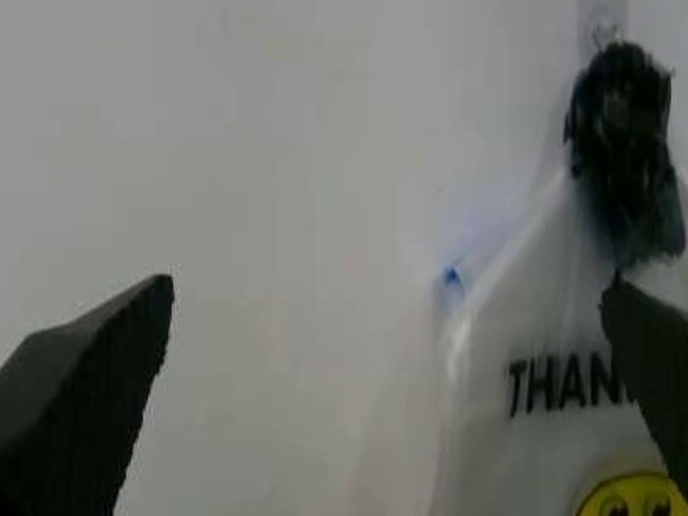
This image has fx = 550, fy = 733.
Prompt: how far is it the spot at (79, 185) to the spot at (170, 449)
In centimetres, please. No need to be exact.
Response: 15 cm.

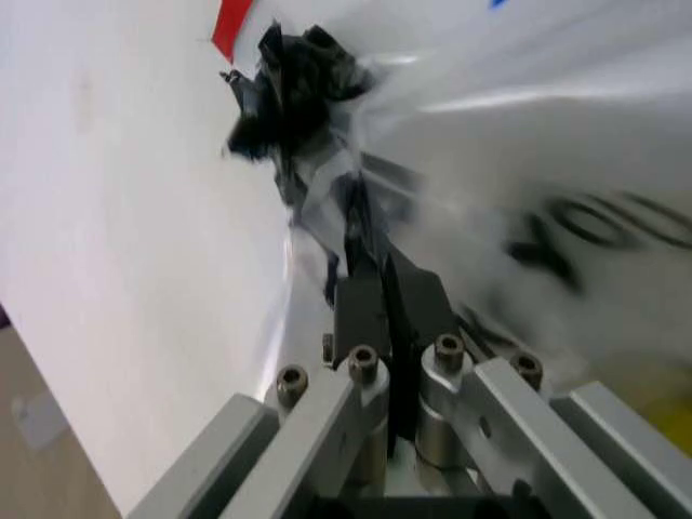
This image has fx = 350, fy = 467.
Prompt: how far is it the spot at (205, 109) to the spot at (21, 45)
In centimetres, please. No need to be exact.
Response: 35 cm.

